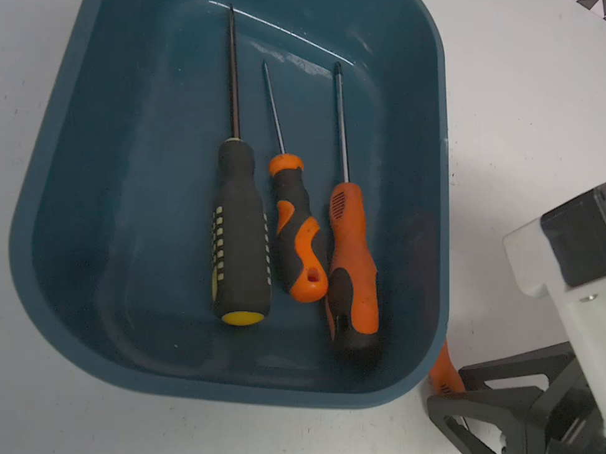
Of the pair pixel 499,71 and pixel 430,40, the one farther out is pixel 499,71.
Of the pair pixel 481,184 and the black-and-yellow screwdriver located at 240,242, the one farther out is pixel 481,184.
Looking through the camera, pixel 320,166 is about 0.28 m away.
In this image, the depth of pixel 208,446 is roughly 0.20 m.
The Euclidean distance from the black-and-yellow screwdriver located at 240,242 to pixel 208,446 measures 0.09 m.
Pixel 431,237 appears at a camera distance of 0.21 m.
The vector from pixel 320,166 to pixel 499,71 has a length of 0.25 m.
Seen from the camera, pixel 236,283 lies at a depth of 0.21 m.
